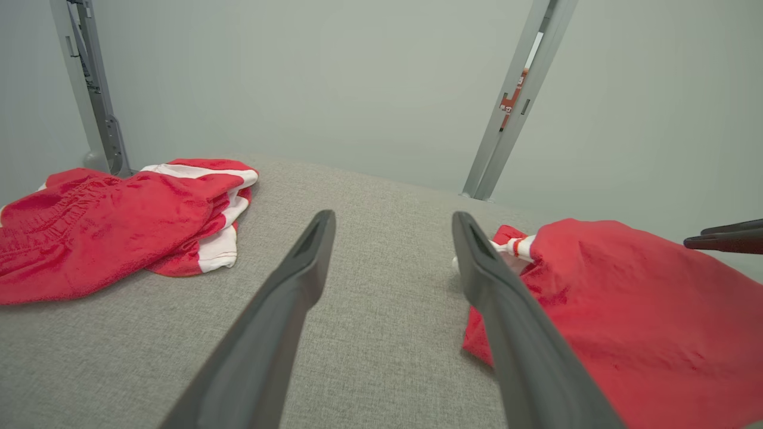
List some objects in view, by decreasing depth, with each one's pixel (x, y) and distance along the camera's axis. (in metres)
1. red cloth garment: [84, 230]; 0.224 m
2. red cloth garment: [669, 332]; 0.206 m

